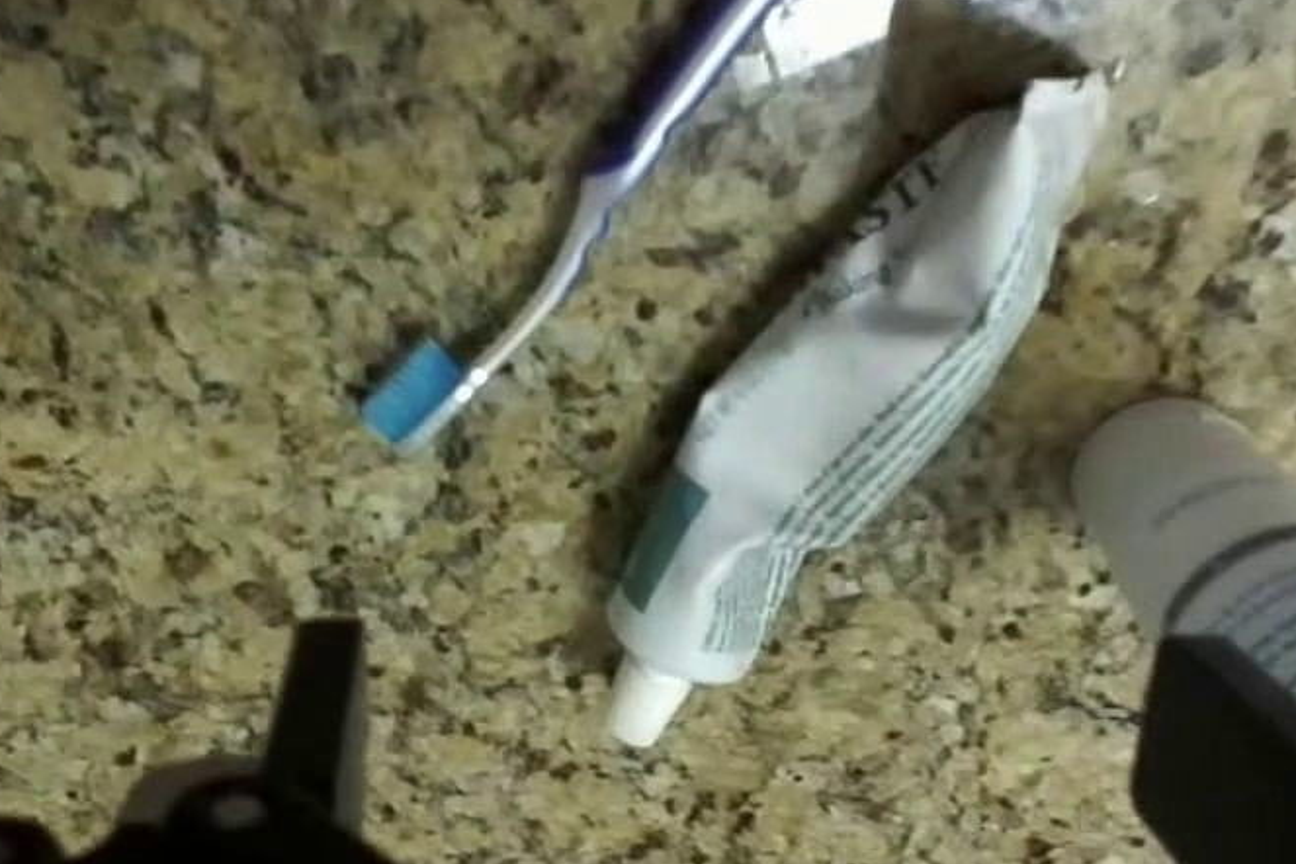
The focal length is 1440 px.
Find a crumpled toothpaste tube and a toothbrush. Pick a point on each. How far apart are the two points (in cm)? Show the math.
Crumpled toothpaste tube: pixel (864, 366), depth ≈ 28.1 cm
Toothbrush: pixel (692, 77), depth ≈ 26.9 cm
Gap across the image ≈ 6.4 cm
Depth gap = 28.1 - 26.9 = 1.2 cm
Total distance = sqrt(gap across the image^2 + depth gap^2) = sqrt(6.4^2 + 1.2^2) = 6.5 cm
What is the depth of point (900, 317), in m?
0.27
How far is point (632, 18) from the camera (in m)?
0.27
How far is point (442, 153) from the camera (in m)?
0.29
